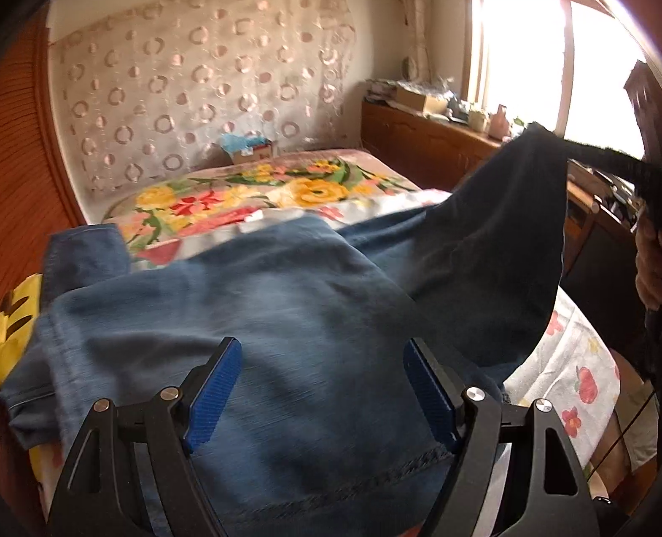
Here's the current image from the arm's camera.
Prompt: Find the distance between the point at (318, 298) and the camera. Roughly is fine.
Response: Approximately 0.19 m.

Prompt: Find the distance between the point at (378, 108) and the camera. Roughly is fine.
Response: Approximately 1.64 m.

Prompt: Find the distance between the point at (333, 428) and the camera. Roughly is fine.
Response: Approximately 0.12 m.

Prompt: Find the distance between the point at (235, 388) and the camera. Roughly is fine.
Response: Approximately 0.12 m.

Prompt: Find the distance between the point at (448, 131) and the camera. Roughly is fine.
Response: Approximately 1.22 m.

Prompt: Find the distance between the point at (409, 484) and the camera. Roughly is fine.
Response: Approximately 0.10 m.

